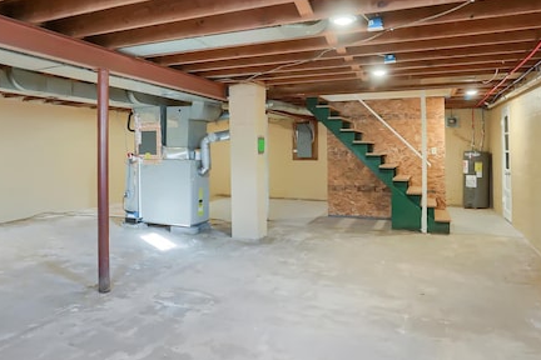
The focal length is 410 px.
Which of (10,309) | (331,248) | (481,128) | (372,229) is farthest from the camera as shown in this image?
(481,128)

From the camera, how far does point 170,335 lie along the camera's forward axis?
277cm

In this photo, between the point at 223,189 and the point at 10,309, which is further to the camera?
the point at 223,189

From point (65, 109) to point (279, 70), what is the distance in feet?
17.8

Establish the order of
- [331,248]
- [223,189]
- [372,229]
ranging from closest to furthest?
[331,248] → [372,229] → [223,189]

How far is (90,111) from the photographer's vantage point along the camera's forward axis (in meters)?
8.71

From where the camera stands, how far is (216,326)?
2913mm

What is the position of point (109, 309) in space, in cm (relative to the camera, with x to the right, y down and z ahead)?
(-126, 101, 322)

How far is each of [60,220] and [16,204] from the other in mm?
949

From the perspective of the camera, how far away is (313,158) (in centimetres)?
1004

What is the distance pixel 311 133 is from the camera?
9.88 m

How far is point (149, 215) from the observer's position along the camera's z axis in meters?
6.35

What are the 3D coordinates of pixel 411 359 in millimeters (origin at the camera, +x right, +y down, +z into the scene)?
(820, 1046, 2510)

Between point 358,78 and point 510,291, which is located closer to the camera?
point 510,291

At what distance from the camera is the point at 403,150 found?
722 centimetres

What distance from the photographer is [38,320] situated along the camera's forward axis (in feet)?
9.84

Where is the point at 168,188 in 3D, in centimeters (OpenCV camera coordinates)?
(-155, 12, 615)

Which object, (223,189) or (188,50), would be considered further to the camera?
(223,189)

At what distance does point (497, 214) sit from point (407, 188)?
2376mm

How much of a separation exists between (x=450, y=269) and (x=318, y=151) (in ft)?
19.7

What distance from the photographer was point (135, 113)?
641 centimetres

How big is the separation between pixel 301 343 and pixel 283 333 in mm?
176

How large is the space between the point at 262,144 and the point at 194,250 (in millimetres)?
1747
